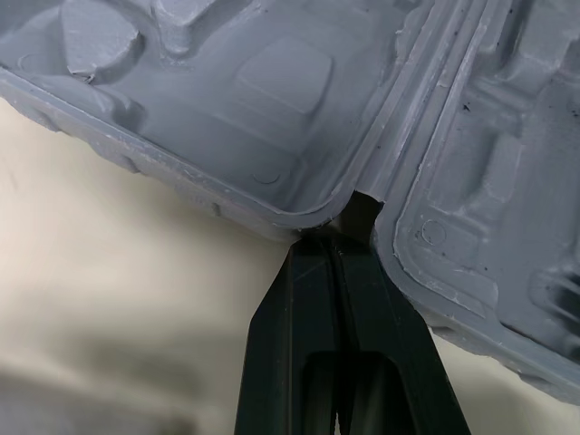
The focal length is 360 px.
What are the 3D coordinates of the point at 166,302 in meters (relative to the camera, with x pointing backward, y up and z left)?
(-0.092, -0.022, 0.032)

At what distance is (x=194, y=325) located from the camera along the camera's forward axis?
91 mm

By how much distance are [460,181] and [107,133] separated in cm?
9.9

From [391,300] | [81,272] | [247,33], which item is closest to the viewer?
[391,300]

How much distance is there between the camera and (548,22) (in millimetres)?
127

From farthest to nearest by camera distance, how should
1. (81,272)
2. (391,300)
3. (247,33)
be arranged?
(247,33), (81,272), (391,300)

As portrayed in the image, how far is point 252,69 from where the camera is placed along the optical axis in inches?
4.46

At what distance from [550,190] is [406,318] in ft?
0.281

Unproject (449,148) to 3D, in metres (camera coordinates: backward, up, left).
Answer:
(-0.111, 0.022, -0.051)

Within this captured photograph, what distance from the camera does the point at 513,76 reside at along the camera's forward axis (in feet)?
0.402

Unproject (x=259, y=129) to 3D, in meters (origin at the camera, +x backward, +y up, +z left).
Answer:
(-0.107, 0.027, 0.009)

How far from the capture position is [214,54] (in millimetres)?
114

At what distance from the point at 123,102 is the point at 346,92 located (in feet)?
0.222

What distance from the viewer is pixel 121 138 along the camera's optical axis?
8.4 centimetres

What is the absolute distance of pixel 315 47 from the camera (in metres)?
0.122

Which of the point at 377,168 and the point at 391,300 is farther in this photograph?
the point at 377,168

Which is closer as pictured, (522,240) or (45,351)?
(45,351)

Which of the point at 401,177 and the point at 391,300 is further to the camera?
the point at 401,177

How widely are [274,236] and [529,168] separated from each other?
0.298 ft

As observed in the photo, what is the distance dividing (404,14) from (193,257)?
116 mm

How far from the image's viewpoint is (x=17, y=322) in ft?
0.280

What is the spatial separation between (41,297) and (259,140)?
0.231 ft

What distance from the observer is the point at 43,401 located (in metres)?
0.080
